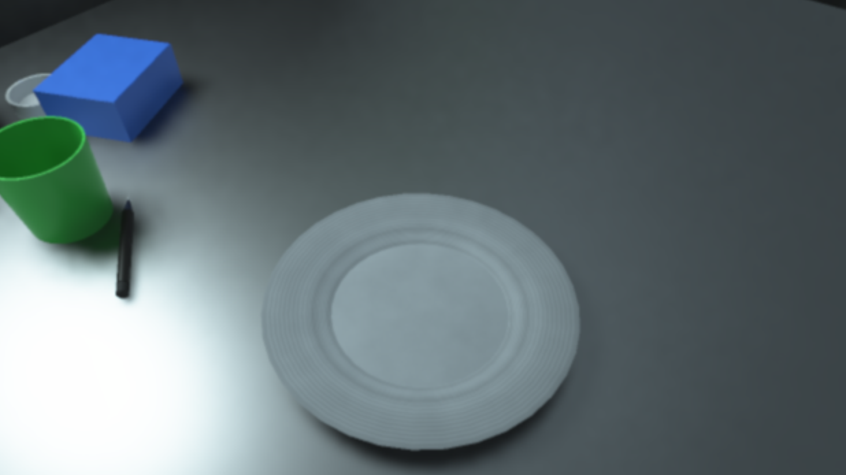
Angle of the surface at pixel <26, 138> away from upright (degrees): 4
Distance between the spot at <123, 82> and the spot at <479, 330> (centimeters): 38.2
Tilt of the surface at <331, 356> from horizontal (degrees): 20
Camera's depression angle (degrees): 46
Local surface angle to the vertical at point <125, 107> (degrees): 0
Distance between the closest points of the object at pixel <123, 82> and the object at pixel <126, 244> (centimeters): 7.9
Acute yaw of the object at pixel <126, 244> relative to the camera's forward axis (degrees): 17
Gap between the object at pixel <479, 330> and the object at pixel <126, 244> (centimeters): 9.9
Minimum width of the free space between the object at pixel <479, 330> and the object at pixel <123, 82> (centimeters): 21.2
